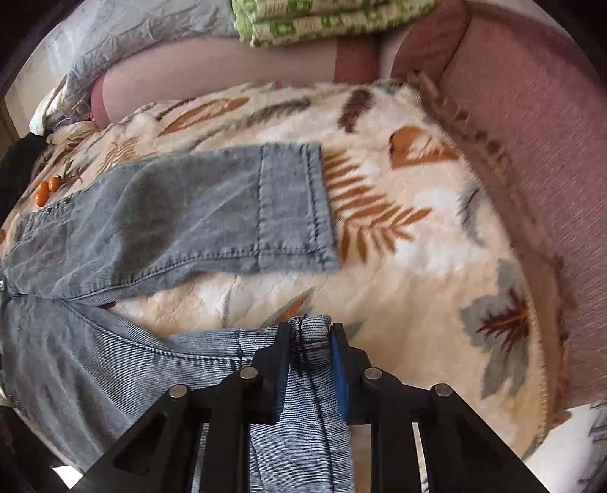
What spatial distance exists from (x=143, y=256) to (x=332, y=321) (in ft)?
0.584

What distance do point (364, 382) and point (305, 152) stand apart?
237 millimetres

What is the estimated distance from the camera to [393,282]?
0.187 meters

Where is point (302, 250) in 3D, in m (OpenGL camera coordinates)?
(-0.004, 0.014, -0.186)

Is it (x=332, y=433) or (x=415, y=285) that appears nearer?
(x=332, y=433)

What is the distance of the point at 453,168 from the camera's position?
265 mm

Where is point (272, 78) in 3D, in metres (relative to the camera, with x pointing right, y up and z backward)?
(-0.078, 0.423, -0.391)

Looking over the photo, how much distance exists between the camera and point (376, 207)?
22.6cm

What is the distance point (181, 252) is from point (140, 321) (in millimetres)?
73

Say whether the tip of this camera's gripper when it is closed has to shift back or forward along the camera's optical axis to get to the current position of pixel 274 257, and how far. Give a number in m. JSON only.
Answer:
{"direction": "forward", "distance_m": 0.051}

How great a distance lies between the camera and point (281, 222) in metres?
0.202

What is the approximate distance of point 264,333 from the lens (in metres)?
0.140

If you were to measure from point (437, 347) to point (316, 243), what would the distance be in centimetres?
13.2

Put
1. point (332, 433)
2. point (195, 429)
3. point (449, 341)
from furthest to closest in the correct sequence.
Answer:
point (449, 341), point (332, 433), point (195, 429)

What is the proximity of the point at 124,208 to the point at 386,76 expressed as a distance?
593 mm

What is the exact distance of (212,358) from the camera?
0.140m

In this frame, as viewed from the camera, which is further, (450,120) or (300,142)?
(450,120)

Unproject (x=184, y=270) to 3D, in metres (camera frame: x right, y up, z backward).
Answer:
(-0.101, -0.002, -0.173)

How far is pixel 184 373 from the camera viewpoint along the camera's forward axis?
0.435 ft

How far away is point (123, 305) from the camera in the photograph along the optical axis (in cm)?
16.9

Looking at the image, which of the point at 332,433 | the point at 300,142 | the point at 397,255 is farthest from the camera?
the point at 300,142

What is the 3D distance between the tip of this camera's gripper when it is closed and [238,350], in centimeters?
4.8

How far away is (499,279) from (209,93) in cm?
63.4

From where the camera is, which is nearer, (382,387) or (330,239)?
(382,387)

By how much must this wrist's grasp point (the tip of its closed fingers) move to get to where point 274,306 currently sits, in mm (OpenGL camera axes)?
(-27, 7, -46)

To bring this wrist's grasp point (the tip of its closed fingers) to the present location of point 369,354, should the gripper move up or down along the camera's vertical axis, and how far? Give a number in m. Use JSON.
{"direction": "down", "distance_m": 0.027}

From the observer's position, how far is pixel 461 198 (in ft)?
0.788
